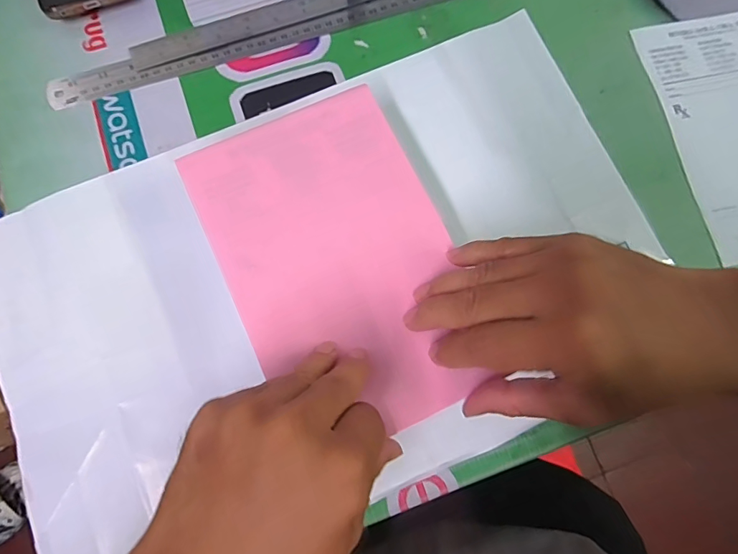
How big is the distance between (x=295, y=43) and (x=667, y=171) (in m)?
0.32

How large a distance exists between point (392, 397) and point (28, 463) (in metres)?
0.24

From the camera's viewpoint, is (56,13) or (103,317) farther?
(56,13)

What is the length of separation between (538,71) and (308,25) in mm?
195

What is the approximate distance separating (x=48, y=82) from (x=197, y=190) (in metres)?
0.20

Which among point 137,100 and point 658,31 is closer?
point 137,100

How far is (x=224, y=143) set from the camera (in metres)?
0.29

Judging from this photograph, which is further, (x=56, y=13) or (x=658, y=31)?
(x=658, y=31)

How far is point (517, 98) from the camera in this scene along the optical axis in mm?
366

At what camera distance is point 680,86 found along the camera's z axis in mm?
379

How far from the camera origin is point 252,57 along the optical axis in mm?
363

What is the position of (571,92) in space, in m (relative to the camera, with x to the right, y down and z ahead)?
(0.165, -0.151, 0.370)

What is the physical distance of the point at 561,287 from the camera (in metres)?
0.19

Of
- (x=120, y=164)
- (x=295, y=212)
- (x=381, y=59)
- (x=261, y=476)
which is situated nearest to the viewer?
(x=261, y=476)

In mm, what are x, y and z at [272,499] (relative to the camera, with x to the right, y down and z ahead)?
(-34, 78, 155)

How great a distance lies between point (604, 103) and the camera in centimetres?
36.9

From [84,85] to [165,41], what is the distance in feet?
0.24

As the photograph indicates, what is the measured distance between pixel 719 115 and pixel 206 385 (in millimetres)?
454

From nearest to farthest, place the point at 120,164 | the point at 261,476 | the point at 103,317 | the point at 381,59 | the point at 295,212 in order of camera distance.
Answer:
the point at 261,476 → the point at 295,212 → the point at 103,317 → the point at 120,164 → the point at 381,59

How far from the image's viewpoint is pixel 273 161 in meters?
0.28

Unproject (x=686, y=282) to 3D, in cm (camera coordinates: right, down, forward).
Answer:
(14.1, 0.2, 20.3)

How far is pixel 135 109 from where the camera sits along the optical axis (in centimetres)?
34.7

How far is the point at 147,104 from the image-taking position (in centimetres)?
34.8
